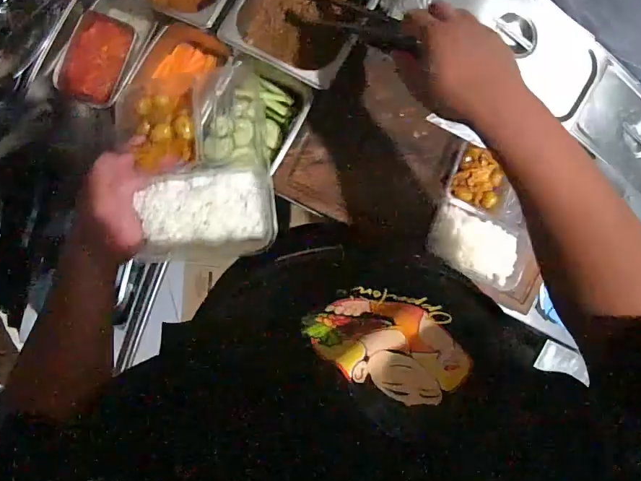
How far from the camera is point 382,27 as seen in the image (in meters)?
0.56

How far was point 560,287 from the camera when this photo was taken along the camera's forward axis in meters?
0.35

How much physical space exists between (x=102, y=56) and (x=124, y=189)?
252 mm

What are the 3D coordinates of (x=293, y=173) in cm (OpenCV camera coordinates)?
(-4.0, -10.0, 66.0)

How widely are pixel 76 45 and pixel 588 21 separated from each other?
2.608 feet

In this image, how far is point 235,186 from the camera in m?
0.50

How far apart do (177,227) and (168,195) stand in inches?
1.53

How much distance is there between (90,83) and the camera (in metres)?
0.58

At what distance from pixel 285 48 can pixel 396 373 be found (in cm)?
51.9

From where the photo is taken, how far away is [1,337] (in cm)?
58.7

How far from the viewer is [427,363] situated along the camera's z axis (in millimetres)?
270

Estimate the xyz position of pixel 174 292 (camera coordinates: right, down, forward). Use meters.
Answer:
(-0.478, 0.173, 1.393)

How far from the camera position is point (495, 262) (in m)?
0.67

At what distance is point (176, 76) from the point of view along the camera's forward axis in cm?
70.4

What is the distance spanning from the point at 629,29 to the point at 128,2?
79.8 centimetres

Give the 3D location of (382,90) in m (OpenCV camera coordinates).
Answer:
(0.099, -0.239, 0.674)

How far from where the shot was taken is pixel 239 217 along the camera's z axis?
0.50 metres
